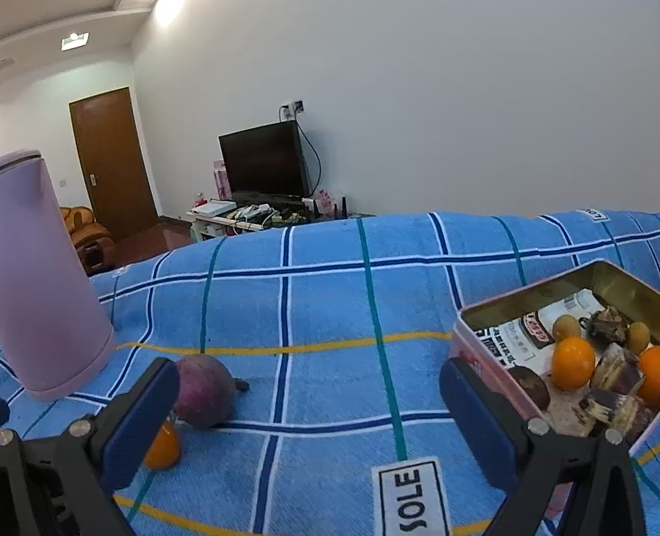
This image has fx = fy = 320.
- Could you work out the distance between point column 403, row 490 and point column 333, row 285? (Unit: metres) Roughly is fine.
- The distance is about 0.19 m.
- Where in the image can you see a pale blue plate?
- I don't see a pale blue plate.
